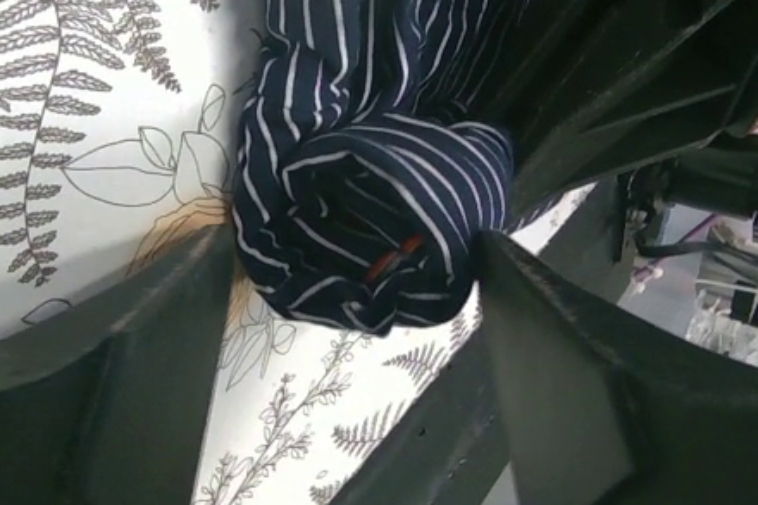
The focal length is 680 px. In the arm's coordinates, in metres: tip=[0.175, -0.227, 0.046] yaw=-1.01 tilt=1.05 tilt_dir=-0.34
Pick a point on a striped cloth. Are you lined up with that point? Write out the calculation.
Striped cloth: pixel (369, 185)
Spot straight below the gripper: (352, 243)
Gap right in the image ≈ 0.004 m
Gap up in the image ≈ 0.013 m
Image right, in the arm's axes = (cos(yaw), sin(yaw)) = (cos(-1.01), sin(-1.01)) = (0.532, -0.847)
Image up, in the arm's axes = (-sin(yaw), cos(yaw)) = (0.847, 0.532)
Move = gap right × image right + gap up × image up = 0.004 × (0.532, -0.847) + 0.013 × (0.847, 0.532) = (0.013, 0.004) m
New position = tip + move = (0.175, -0.227) + (0.013, 0.004) = (0.188, -0.223) m
Length of the move = √(0.013² + 0.004²) = 0.014 m
Lined up (within 0.02 m)? 0.014 < 0.02, so yes
